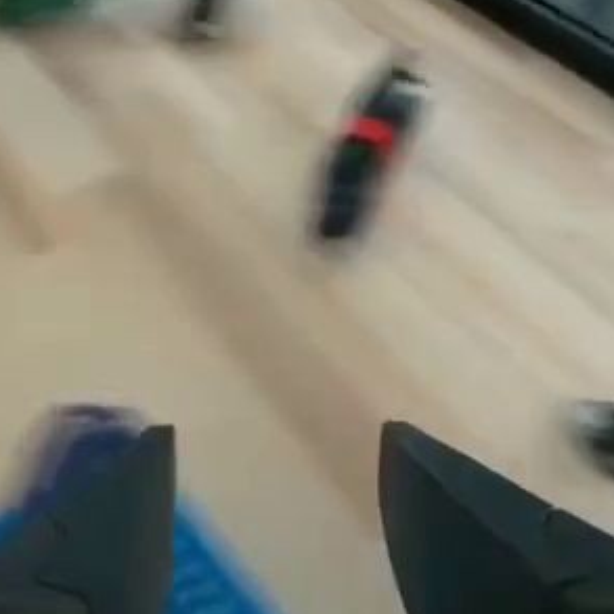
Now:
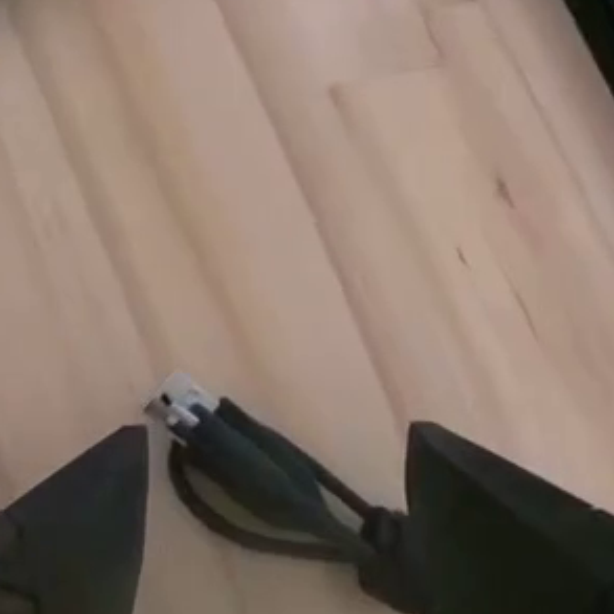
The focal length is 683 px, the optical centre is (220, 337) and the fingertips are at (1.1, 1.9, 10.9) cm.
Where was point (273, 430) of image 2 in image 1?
out of view
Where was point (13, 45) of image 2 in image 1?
[384, 267]
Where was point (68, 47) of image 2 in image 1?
[413, 256]
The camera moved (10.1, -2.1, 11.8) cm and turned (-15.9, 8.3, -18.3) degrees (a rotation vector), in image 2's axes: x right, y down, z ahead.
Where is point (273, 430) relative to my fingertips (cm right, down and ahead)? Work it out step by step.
Same point in image 1: out of view, so can't triangulate
Depth by eye ≈ 15.6 cm
Right of the camera = (x − centre x) × depth / focal length = (273 − 220) × 15.6 / 683 = 1.2 cm
Down from the camera = (y − centre y) × depth / focal length = (430 − 337) × 15.6 / 683 = 2.1 cm
Offset = (right, down, depth) − fingertips = (1.2, 2.1, 15.6) − (1.1, 1.9, 10.9) = (0.1, 0.2, 4.7) cm
Would closing now pinch that exact spot? no
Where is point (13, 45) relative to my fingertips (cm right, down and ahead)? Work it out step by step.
Same point in image 1: (384, 267)
Lens distortion: small
Without the rotation = (384, 267) rotated by (15.9, -8.3, 18.3) degrees = (335, 115)
Shift in x = 335 − 13 = 322 px
Pixels from centre = 335 − 220 = 115 px
Depth = (focal length × move right − pixels from centre × move ahead) / shift = (683 × 10.1 − 115 × 11.8) / 322 = (6898.3 − 1357) / 322 = 5541.3 / 322 = 17.2 cm
Right of the camera = (x − centre x) × depth / focal length = (13 − 220) × 17.2 / 683 = -5.2 cm
Down from the camera = (y − centre y) × depth / focal length = (45 − 337) × 17.2 / 683 = -7.4 cm
Offset = (right, down, depth) − fingertips = (-5.2, -7.4, 17.2) − (1.1, 1.9, 10.9) = (-6.3, -9.3, 6.3) cm
Would closing now pinch that exact spot? no
